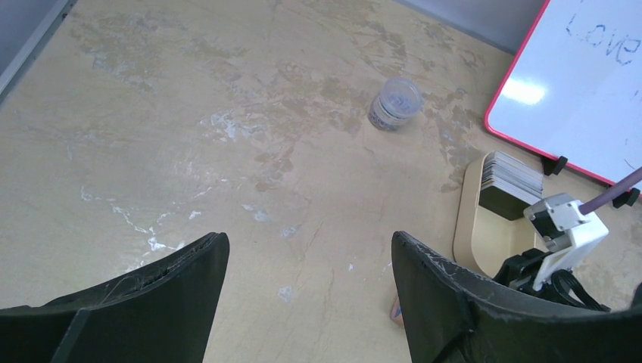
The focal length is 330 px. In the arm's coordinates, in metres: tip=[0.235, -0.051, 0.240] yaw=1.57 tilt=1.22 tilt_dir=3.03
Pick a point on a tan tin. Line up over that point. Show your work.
Tan tin: pixel (484, 243)
Going straight down, the gripper lands at: (256, 280)
Offset right in the image ≈ 0.312 m
Offset up in the image ≈ 0.058 m
Image right, in the arm's axes = (cos(yaw), sin(yaw)) = (cos(1.57), sin(1.57)) = (0.001, 1.000)
Image up, in the arm's axes = (-sin(yaw), cos(yaw)) = (-1.000, 0.001)
Move = offset right · image right + offset up · image up = 0.312 · (0.001, 1.000) + 0.058 · (-1.000, 0.001) = (-0.058, 0.312) m
Target = tip + move = (0.235, -0.051) + (-0.058, 0.312) = (0.177, 0.261) m
Length of the move = √((-0.058)² + 0.312²) = 0.317 m
Lined up before moving (within 0.02 m)? 0.317 ≥ 0.02, so no
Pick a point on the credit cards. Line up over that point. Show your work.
Credit cards: pixel (512, 172)
Going straight down, the gripper lands at: (256, 280)
Offset right in the image ≈ 0.326 m
Offset up in the image ≈ 0.145 m
Image right, in the arm's axes = (cos(yaw), sin(yaw)) = (cos(1.57), sin(1.57)) = (0.001, 1.000)
Image up, in the arm's axes = (-sin(yaw), cos(yaw)) = (-1.000, 0.001)
Move = offset right · image right + offset up · image up = 0.326 · (0.001, 1.000) + 0.145 · (-1.000, 0.001) = (-0.145, 0.326) m
Target = tip + move = (0.235, -0.051) + (-0.145, 0.326) = (0.090, 0.275) m
Length of the move = √((-0.145)² + 0.326²) = 0.357 m
Lined up before moving (within 0.02 m)? 0.357 ≥ 0.02, so no
